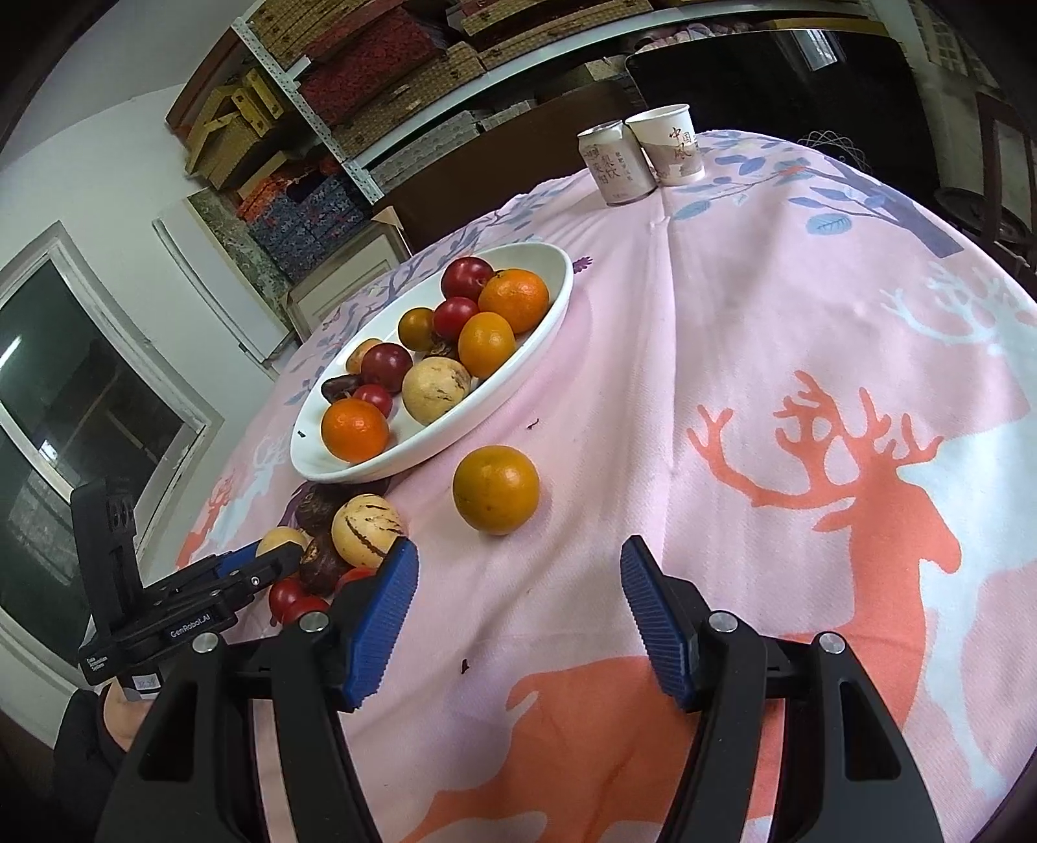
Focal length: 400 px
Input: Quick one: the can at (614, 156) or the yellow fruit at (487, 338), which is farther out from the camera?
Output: The can.
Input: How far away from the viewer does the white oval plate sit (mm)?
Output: Approx. 191 millimetres.
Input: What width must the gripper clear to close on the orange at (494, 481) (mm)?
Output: Approx. 36 millimetres.
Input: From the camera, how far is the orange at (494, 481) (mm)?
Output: Approx. 156 millimetres.
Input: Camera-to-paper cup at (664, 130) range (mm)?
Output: Approx. 287 millimetres.
